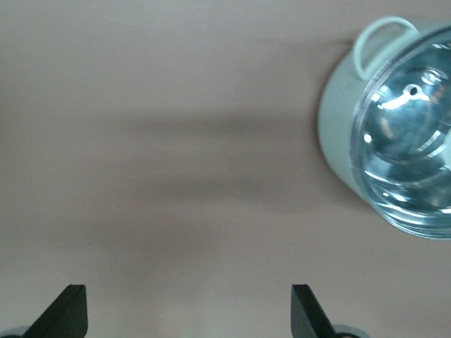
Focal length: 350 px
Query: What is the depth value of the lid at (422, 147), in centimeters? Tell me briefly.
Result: Along the camera's viewing axis, the lid at (422, 147) is 46.0 cm out.
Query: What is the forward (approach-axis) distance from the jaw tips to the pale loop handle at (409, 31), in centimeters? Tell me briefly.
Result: The axial distance from the jaws to the pale loop handle at (409, 31) is 21.6 cm.
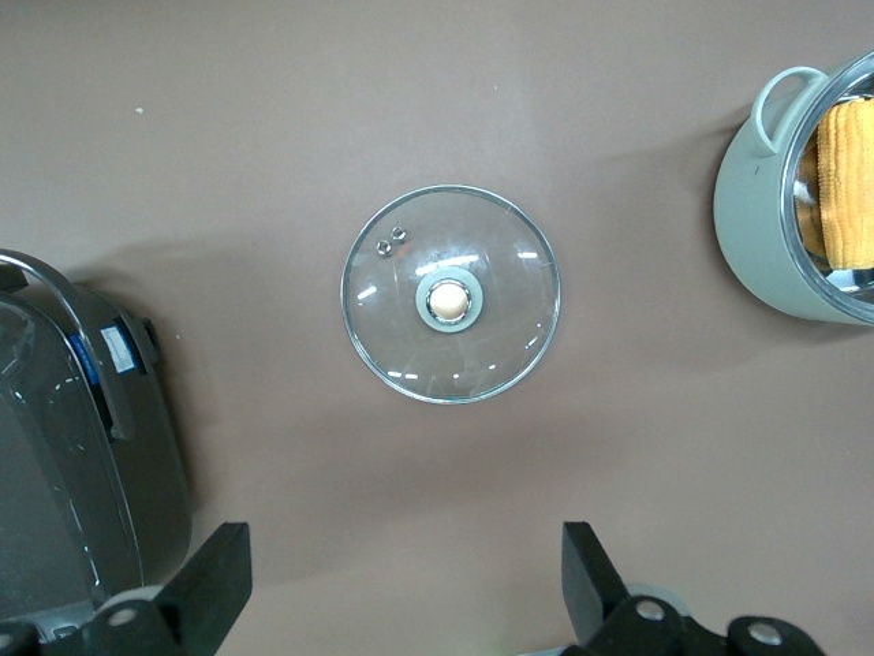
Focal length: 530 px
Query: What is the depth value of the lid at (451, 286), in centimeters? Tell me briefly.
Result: Along the camera's viewing axis, the lid at (451, 286) is 56.1 cm out.
